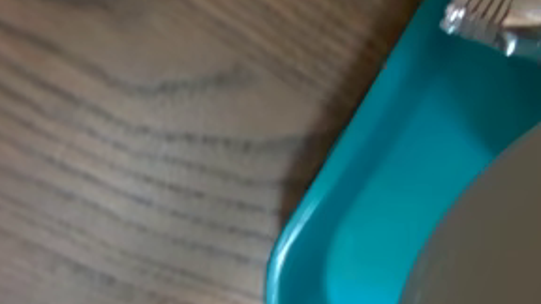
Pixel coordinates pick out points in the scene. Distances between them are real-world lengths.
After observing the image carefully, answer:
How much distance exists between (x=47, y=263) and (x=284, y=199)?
7.3cm

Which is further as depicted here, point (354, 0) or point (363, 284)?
point (363, 284)

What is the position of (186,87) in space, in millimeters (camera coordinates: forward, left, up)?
(164, 20, 16)

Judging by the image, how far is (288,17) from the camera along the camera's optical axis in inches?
6.02

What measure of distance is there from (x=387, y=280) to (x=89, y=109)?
94mm

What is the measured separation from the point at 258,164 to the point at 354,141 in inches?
1.20

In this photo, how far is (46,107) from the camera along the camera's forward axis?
0.565 ft

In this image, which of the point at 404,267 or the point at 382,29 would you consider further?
the point at 404,267

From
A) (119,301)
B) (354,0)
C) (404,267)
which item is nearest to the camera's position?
(354,0)

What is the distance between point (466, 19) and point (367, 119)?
0.038 m

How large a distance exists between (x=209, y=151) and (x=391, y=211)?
5.2 centimetres

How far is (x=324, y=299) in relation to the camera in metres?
0.181

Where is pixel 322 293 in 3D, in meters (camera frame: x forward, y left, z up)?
(0.180, -0.016, -0.042)

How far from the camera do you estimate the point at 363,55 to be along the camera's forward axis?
0.505 feet

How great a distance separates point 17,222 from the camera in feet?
0.617

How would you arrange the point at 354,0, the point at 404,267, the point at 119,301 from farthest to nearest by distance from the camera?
the point at 119,301, the point at 404,267, the point at 354,0

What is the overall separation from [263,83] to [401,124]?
0.121 ft

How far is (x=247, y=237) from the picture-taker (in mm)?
180

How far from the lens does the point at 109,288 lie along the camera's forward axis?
194 millimetres

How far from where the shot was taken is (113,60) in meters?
0.164

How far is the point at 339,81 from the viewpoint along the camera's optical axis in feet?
0.518

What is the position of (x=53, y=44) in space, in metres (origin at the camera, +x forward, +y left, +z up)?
(0.165, 0.052, 0.027)

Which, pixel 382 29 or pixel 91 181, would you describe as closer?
pixel 382 29
